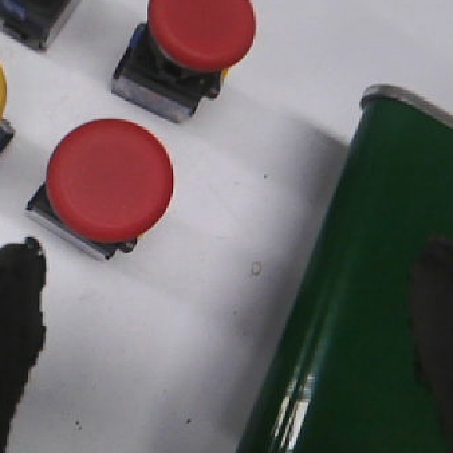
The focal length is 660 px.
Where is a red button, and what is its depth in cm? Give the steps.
Location: (107, 168)
Edges: (46, 180), (172, 180)
Size in the image = 172 - 46 = 126 px
Actual size: about 3.7 cm
Depth = focal length * actual size / size in the image = 660 * 3.7 / 126 = 19.4 cm
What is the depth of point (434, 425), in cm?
21.8
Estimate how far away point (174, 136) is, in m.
0.287
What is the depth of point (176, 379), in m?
0.261
